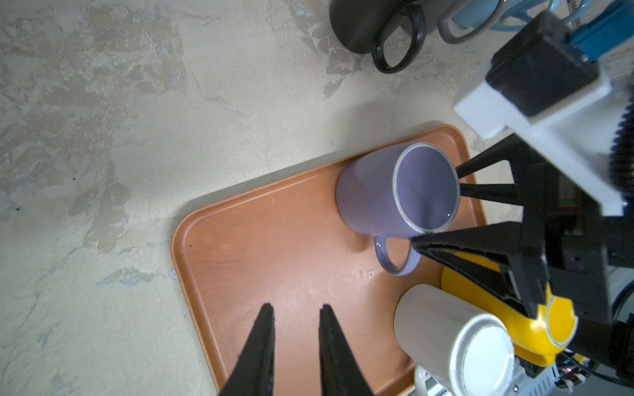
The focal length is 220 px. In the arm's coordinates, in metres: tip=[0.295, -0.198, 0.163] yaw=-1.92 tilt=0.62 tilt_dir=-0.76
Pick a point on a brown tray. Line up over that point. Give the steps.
Brown tray: pixel (269, 245)
Going straight down, the gripper lands at: (263, 257)
Gap right in the image ≈ 0.006 m
Gap up in the image ≈ 0.011 m
Image right, in the arm's axes = (cos(yaw), sin(yaw)) = (cos(-1.92), sin(-1.92)) = (-0.342, -0.940)
Image up, in the arm's axes = (-sin(yaw), cos(yaw)) = (0.940, -0.342)
Move = gap right × image right + gap up × image up = 0.006 × (-0.342, -0.940) + 0.011 × (0.940, -0.342) = (0.008, -0.009) m
Target = tip + move = (0.295, -0.198) + (0.008, -0.009) = (0.303, -0.207) m
Length of the move = √(0.008² + (-0.009)²) = 0.012 m
Lined up already (within 0.02 m)? 0.012 < 0.02, so yes
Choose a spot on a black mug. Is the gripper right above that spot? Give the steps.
Black mug: pixel (364, 21)
Going straight down, the gripper lands at: (263, 257)
Gap right in the image ≈ 0.098 m
Gap up in the image ≈ 0.231 m
Image right, in the arm's axes = (cos(yaw), sin(yaw)) = (cos(-1.92), sin(-1.92)) = (-0.342, -0.940)
Image up, in the arm's axes = (-sin(yaw), cos(yaw)) = (0.940, -0.342)
Move = gap right × image right + gap up × image up = 0.098 × (-0.342, -0.940) + 0.231 × (0.940, -0.342) = (0.184, -0.171) m
Target = tip + move = (0.295, -0.198) + (0.184, -0.171) = (0.479, -0.369) m
Length of the move = √(0.184² + (-0.171)²) = 0.251 m
Lined up (within 0.02 m)? 0.251 ≥ 0.02, so no
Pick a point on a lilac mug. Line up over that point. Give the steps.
Lilac mug: pixel (399, 186)
Going straight down, the gripper lands at: (263, 257)
Gap right in the image ≈ 0.110 m
Gap up in the image ≈ 0.064 m
Image right, in the arm's axes = (cos(yaw), sin(yaw)) = (cos(-1.92), sin(-1.92)) = (-0.342, -0.940)
Image up, in the arm's axes = (-sin(yaw), cos(yaw)) = (0.940, -0.342)
Move = gap right × image right + gap up × image up = 0.110 × (-0.342, -0.940) + 0.064 × (0.940, -0.342) = (0.023, -0.125) m
Target = tip + move = (0.295, -0.198) + (0.023, -0.125) = (0.318, -0.323) m
Length of the move = √(0.023² + (-0.125)²) = 0.127 m
Lined up already (within 0.02 m)? 0.127 ≥ 0.02, so no
